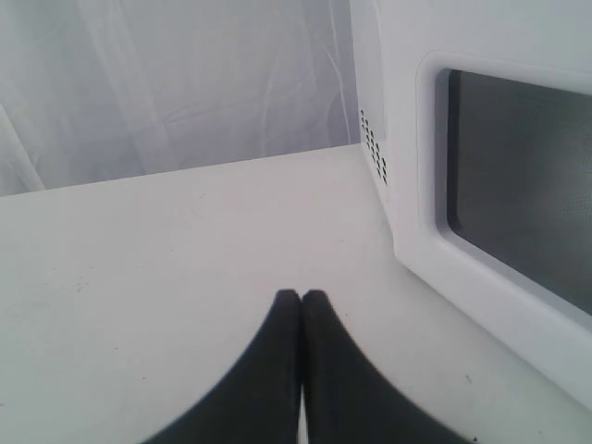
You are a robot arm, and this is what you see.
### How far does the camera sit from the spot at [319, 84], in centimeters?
59.7 cm

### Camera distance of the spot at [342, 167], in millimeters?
534 mm

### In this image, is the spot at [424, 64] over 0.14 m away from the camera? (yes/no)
yes

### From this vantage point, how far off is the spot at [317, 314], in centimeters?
10.2 cm

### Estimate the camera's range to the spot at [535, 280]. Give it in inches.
10.0 in

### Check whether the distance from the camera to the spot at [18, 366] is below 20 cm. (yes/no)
no

